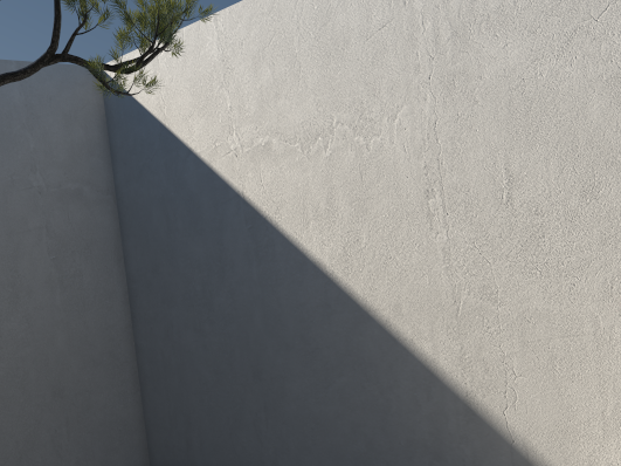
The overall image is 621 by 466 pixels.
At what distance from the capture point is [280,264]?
5.88 meters

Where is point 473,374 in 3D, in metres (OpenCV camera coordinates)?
(0.78, 0.67, 4.92)

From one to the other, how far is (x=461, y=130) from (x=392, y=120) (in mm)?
434

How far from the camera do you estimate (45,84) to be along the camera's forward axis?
6.79 m

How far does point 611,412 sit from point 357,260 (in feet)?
5.26

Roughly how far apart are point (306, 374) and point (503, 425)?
133 cm

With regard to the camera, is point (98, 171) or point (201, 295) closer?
point (201, 295)

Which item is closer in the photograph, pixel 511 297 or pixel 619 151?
pixel 619 151

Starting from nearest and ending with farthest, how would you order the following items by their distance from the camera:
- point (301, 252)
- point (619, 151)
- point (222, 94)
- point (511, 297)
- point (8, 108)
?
point (619, 151) < point (511, 297) < point (301, 252) < point (222, 94) < point (8, 108)

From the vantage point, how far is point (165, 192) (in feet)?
21.8

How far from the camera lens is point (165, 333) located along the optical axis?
264 inches

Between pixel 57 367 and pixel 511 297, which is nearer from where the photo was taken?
pixel 511 297

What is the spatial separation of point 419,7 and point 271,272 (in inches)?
67.2

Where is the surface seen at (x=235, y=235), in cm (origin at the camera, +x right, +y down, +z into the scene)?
(-44, 2, 615)

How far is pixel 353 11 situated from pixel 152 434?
3.16 meters

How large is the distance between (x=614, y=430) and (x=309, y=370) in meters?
1.89

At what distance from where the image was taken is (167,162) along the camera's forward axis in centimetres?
660

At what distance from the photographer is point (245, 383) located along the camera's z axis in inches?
242

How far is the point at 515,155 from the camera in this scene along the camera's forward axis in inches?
186

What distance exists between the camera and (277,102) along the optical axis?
19.1ft

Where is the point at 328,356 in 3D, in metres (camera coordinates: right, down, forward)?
(0.10, 0.67, 5.63)

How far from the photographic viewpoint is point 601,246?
14.5ft

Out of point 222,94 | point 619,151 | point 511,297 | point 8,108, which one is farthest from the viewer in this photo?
point 8,108
